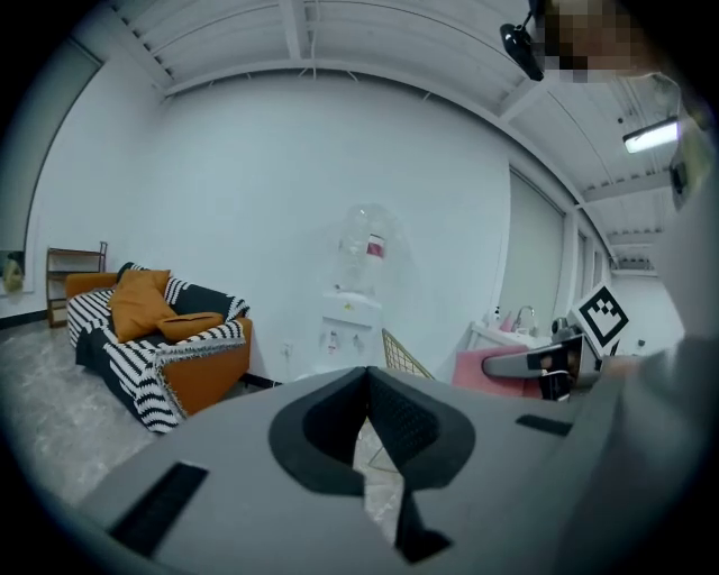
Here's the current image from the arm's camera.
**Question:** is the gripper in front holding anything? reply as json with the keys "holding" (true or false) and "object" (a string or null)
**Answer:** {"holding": false, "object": null}

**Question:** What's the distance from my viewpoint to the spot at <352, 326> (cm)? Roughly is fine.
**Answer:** 81 centimeters

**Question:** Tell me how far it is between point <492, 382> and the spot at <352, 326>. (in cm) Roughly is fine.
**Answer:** 68 centimeters

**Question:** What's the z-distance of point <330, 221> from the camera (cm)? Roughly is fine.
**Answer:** 101 centimeters

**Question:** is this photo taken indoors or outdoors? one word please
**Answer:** indoors

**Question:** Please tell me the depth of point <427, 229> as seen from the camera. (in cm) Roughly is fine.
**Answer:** 106 centimeters

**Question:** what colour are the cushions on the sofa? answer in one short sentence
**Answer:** the cushions are a brownish orange.

